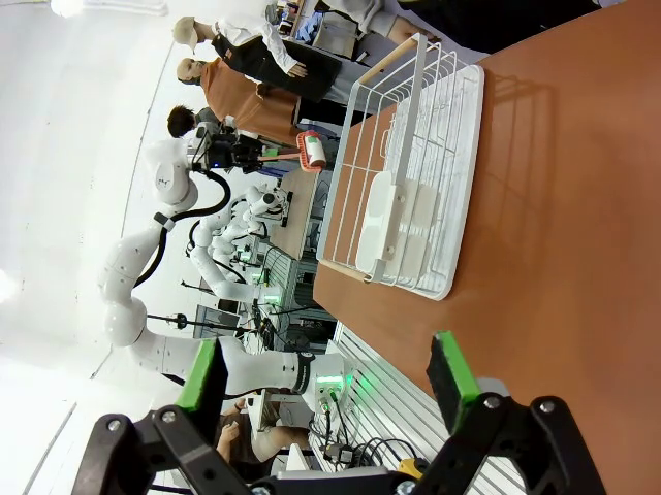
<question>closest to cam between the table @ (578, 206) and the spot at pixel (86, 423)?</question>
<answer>the table @ (578, 206)</answer>
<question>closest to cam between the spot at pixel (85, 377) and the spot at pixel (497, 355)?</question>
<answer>the spot at pixel (497, 355)</answer>
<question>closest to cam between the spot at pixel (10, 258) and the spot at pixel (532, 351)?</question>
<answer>the spot at pixel (532, 351)</answer>
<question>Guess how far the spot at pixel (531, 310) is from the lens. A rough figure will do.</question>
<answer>17 in</answer>
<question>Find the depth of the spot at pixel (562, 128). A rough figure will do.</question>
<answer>17 in</answer>
